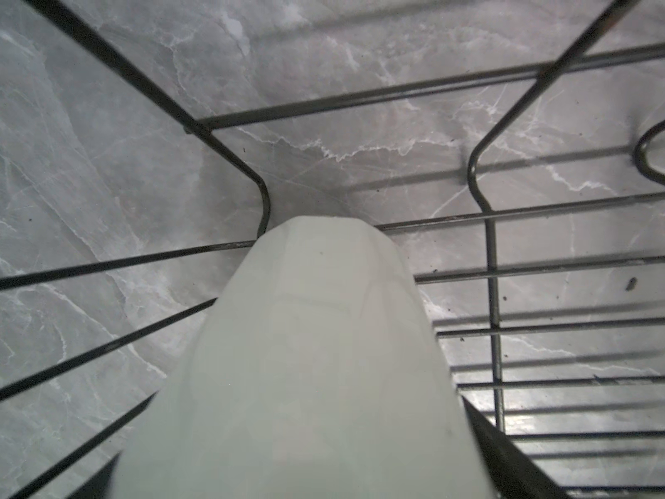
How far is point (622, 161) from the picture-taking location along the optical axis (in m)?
0.144

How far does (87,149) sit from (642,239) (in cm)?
30.8

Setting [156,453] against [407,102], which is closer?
[156,453]

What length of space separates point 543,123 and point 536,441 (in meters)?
0.160

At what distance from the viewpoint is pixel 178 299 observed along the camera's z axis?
165 mm

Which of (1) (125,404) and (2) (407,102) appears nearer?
(2) (407,102)

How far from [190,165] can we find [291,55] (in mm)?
79

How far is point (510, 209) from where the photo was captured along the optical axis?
0.490 feet

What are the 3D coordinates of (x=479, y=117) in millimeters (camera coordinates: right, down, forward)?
(76, -64, 147)

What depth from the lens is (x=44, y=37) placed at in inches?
6.18

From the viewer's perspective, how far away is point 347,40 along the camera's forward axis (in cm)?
14.7

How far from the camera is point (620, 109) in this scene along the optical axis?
0.468 feet

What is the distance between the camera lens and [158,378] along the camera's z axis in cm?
17.1

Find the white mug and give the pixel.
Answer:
(311,367)

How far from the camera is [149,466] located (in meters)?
0.059

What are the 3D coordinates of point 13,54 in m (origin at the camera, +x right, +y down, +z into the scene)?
(-0.189, -0.108, 0.159)

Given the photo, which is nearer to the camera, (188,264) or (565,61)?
(565,61)
